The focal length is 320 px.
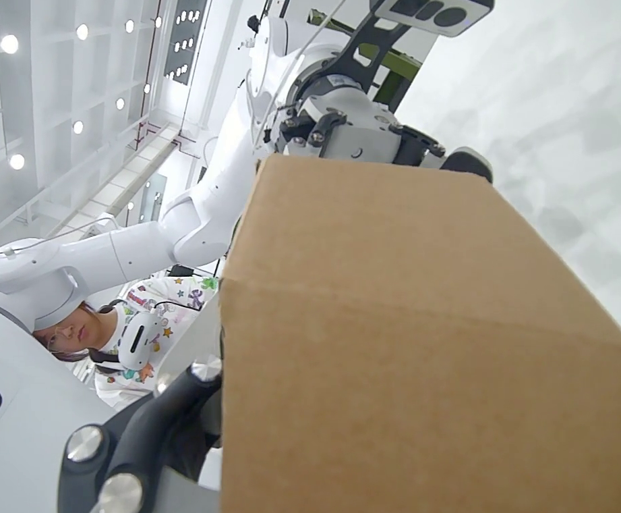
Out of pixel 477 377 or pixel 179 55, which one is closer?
pixel 477 377

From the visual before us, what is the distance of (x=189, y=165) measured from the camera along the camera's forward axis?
6170 millimetres

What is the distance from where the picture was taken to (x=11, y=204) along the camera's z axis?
4.021 m

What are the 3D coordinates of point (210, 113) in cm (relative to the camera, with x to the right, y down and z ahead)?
(-192.6, -280.0, 601.7)

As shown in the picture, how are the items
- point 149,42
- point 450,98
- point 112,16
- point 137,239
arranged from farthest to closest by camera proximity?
point 149,42, point 112,16, point 137,239, point 450,98

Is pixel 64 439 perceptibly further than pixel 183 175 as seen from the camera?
No

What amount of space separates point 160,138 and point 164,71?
1.248m

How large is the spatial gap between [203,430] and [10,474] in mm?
363

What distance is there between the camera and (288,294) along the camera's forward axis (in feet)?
0.184

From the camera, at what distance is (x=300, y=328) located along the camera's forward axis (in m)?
0.055

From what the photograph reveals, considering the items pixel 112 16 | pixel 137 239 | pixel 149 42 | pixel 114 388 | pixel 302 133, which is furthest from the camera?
pixel 149 42

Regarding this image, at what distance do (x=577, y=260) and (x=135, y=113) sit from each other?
7492mm

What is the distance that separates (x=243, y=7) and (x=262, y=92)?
610.7cm

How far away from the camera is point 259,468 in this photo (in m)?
0.052

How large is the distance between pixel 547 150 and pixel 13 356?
554 mm

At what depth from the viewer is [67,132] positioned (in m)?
4.600

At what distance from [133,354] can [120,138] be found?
253.99 inches

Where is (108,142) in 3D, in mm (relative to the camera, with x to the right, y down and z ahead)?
(-3807, -2204, 5569)

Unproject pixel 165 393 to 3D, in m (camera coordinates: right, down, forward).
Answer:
(-0.035, 0.032, 0.070)

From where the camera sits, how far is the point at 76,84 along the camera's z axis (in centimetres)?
444.6

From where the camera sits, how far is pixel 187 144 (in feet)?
20.409

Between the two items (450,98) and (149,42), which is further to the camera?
(149,42)

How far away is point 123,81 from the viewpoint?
5.344m
